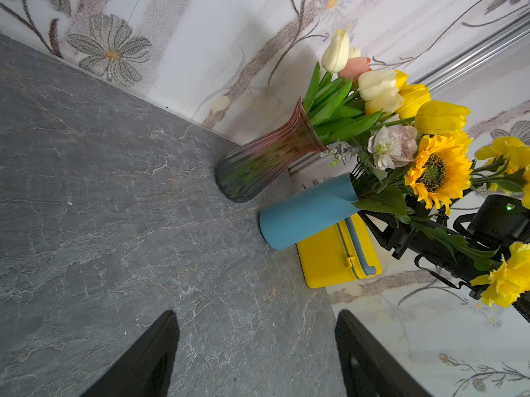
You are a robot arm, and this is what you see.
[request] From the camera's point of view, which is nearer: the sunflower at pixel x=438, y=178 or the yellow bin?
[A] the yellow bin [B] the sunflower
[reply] [B]
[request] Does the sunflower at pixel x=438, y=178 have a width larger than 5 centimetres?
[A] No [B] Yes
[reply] [B]
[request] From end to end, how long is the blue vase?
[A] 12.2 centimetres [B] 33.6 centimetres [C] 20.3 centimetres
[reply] [C]
